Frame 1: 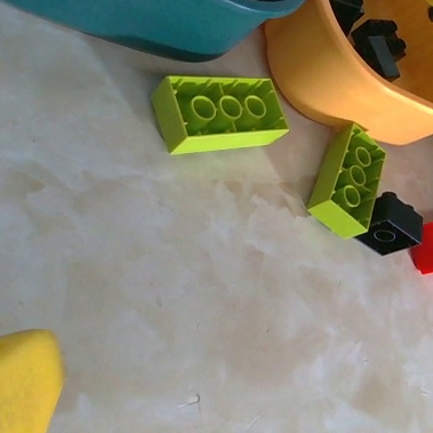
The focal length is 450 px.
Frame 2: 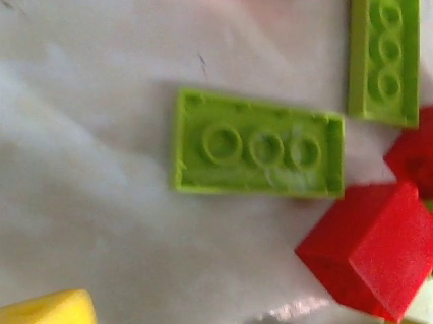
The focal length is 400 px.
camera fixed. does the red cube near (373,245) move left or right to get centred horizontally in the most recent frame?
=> left
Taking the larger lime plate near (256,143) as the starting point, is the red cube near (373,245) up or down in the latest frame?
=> down
